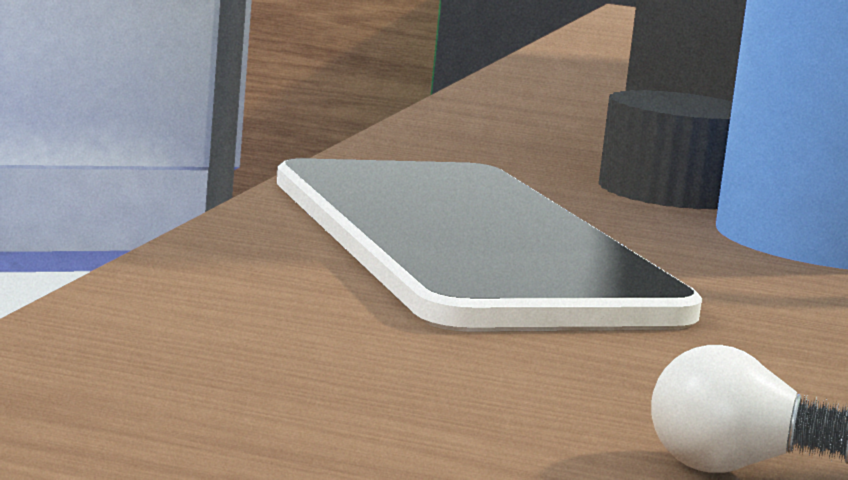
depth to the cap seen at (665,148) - 58.1 centimetres
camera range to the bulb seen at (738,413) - 33.6 centimetres
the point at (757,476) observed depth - 35.0 centimetres
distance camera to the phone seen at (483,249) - 47.1 centimetres
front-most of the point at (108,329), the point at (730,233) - the point at (108,329)
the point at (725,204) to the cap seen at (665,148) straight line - 3.8 centimetres
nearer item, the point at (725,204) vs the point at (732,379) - the point at (732,379)
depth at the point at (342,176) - 54.2 centimetres
